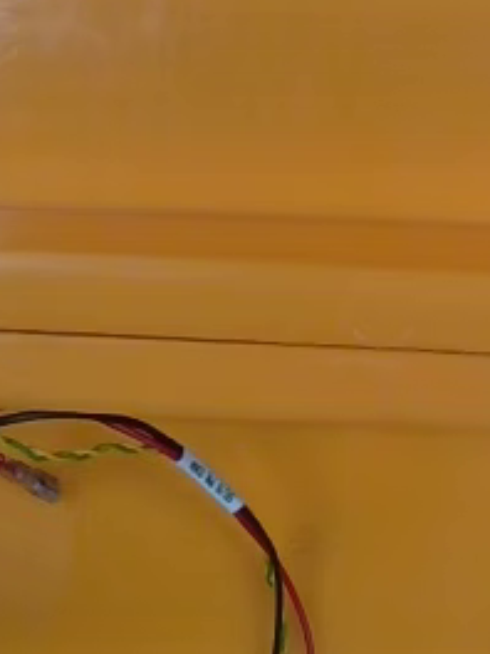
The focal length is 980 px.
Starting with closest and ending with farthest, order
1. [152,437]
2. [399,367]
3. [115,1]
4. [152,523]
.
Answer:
[399,367]
[152,437]
[115,1]
[152,523]

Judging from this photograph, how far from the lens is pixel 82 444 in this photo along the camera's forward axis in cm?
25.9

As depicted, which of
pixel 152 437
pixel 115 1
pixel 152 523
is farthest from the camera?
pixel 152 523

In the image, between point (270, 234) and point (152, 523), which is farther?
point (152, 523)

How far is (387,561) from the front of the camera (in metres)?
0.256

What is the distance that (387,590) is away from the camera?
257mm

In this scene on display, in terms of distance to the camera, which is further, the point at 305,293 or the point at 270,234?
the point at 270,234

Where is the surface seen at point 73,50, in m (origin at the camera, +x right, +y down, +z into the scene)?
(-0.041, -0.065, 0.244)

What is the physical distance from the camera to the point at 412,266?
18.6 cm

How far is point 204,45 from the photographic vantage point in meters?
0.241

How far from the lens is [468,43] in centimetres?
23.4

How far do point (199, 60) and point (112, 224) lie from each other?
46mm

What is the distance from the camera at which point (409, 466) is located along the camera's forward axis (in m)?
0.251

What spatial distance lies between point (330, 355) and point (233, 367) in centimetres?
1.8

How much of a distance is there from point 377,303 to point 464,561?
103 millimetres

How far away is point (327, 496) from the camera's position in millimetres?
255

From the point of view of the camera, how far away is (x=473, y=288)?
7.11 inches

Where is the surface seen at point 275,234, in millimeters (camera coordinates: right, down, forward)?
(7, -20, 221)

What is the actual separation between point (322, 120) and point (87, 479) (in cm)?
11.0

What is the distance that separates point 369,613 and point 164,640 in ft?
0.189

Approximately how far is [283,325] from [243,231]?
45mm

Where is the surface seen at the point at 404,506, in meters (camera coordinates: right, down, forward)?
(0.042, 0.047, 0.253)

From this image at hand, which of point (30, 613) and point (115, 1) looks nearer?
point (115, 1)
